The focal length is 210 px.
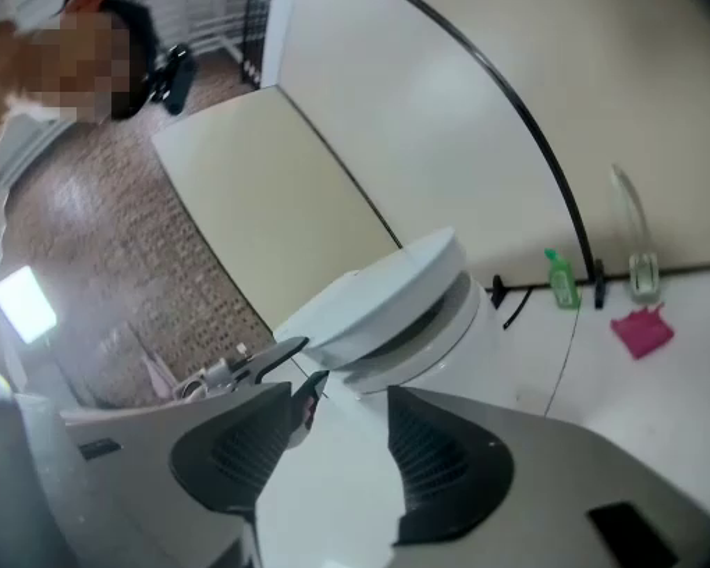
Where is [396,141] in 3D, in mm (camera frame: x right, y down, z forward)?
(187, -618, 810)

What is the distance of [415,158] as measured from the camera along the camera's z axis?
802 mm

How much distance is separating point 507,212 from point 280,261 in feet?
3.203

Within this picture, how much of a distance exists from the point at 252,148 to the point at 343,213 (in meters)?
0.623

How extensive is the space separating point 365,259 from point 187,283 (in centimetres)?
206.8

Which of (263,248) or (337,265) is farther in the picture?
(337,265)

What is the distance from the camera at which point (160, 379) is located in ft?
4.913

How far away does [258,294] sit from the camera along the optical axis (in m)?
0.917

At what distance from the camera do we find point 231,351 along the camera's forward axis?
6.767ft

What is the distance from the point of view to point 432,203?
2.947ft

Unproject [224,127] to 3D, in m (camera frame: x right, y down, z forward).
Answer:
(-0.710, -0.883, 0.881)

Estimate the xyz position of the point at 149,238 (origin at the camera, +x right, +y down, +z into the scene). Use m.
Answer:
(-2.359, -0.529, 1.765)

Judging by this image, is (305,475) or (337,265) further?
(337,265)

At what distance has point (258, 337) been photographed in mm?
2200

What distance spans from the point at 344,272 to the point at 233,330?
1.735 metres

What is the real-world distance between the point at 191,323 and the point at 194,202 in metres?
1.714

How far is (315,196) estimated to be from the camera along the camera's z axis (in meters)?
1.067

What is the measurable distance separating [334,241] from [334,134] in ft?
2.023

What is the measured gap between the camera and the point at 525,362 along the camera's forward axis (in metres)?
0.534

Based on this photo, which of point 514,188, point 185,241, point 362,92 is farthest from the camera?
point 185,241

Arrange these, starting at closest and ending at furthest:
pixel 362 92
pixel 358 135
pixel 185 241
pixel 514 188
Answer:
pixel 514 188
pixel 362 92
pixel 358 135
pixel 185 241

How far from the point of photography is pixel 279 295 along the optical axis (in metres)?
0.956

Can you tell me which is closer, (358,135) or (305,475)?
(305,475)
